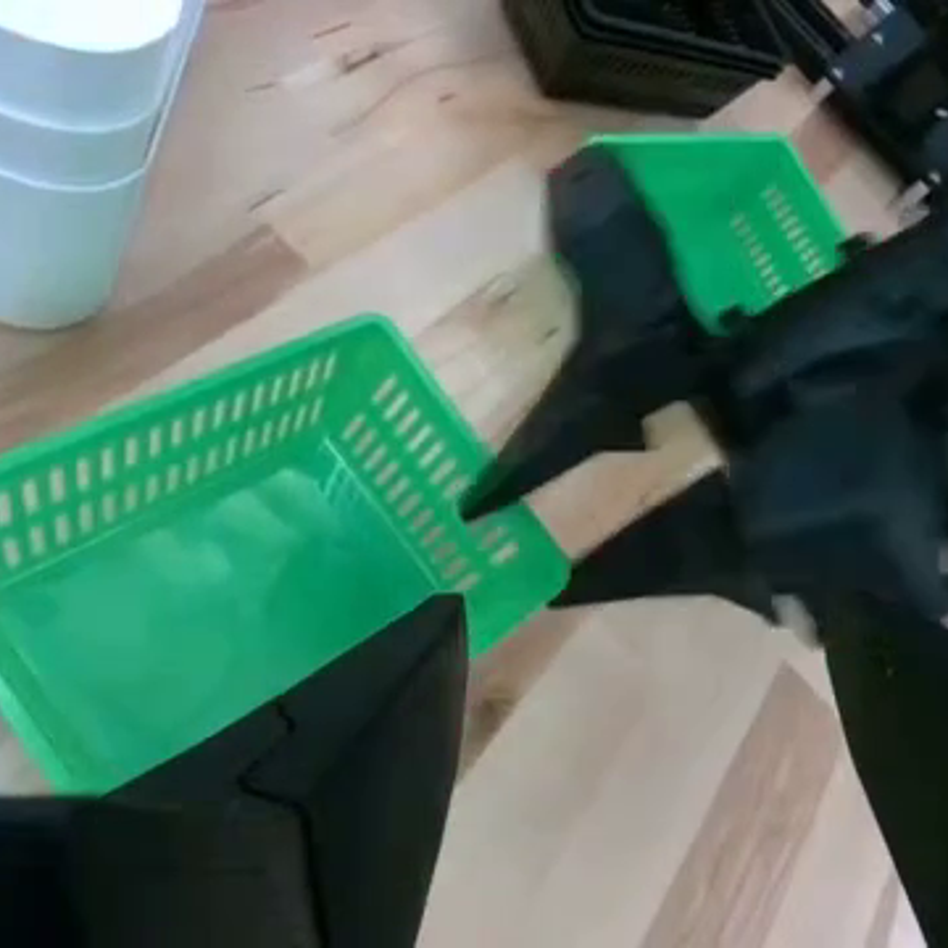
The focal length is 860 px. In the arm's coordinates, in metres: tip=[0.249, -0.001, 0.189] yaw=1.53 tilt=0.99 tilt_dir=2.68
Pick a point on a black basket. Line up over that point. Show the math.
Black basket: pixel (651, 67)
Where the gripper would land: (262, 824)
Offset right in the picture ~ 0.131 m
Offset up in the picture ~ 0.401 m
Picture right, in the arm's axes = (cos(yaw), sin(yaw)) = (cos(1.53), sin(1.53)) = (0.041, 0.999)
Picture up, in the arm's axes = (-sin(yaw), cos(yaw)) = (-0.999, 0.041)
Move = offset right * picture right + offset up * picture up = 0.131 * (0.041, 0.999) + 0.401 * (-0.999, 0.041) = (-0.395, 0.147) m
Goal = tip + move = (0.249, -0.001) + (-0.395, 0.147) = (-0.146, 0.146) m
Distance to move = sqrt((-0.395)**2 + 0.147**2) = 0.421 m
Lined up to begin with (within 0.02 m)? 0.421 >= 0.02, so no
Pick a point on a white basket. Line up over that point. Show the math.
White basket: pixel (30, 104)
Where the gripper would land: (262, 824)
Offset right in the picture ~ -0.105 m
Offset up in the picture ~ 0.138 m
Picture right, in the arm's axes = (cos(yaw), sin(yaw)) = (cos(1.53), sin(1.53)) = (0.041, 0.999)
Picture up, in the arm's axes = (-sin(yaw), cos(yaw)) = (-0.999, 0.041)
Move = offset right * picture right + offset up * picture up = -0.105 * (0.041, 0.999) + 0.138 * (-0.999, 0.041) = (-0.142, -0.099) m
Goal = tip + move = (0.249, -0.001) + (-0.142, -0.099) = (0.107, -0.100) m
Distance to move = sqrt((-0.142)**2 + (-0.099)**2) = 0.173 m
Lined up to begin with (within 0.02 m)? 0.173 >= 0.02, so no
